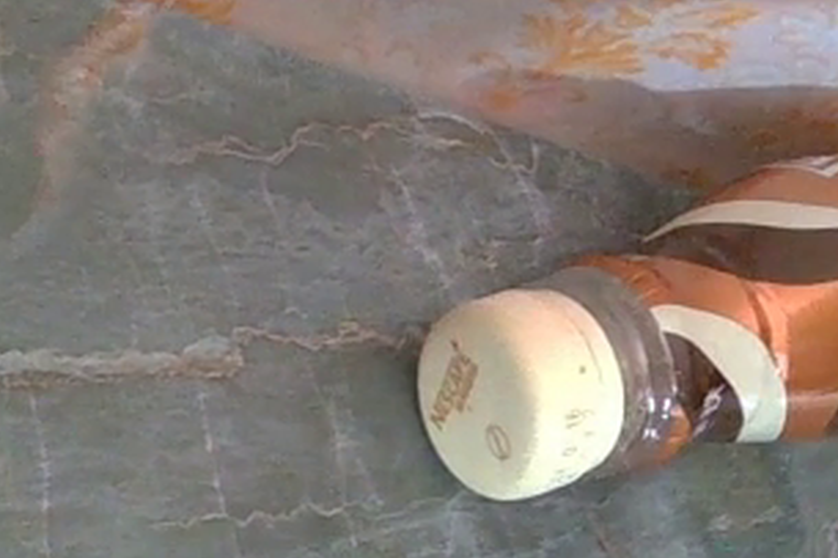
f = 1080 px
the white cap at 517,372 - width - 3.3 cm
the white cap at 517,372 or the bottle at 803,309 in front - the white cap
